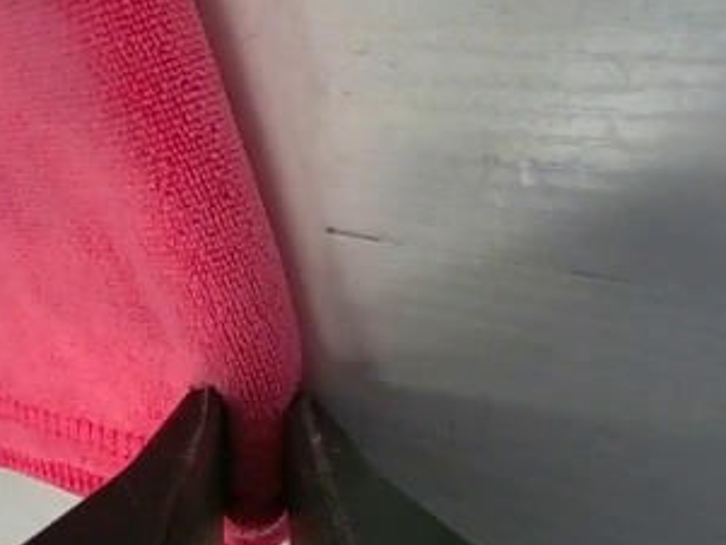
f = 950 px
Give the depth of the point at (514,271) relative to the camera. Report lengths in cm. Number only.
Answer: 11.6
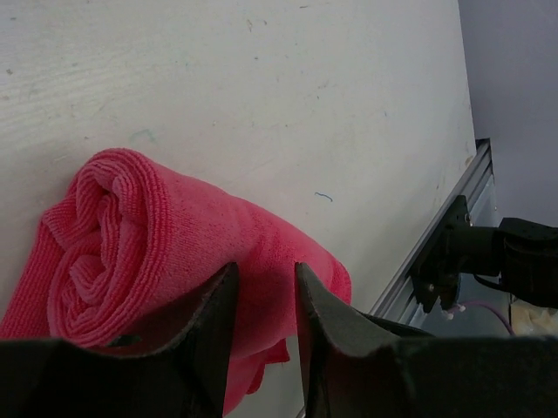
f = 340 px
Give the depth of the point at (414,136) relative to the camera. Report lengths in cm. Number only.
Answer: 40.3
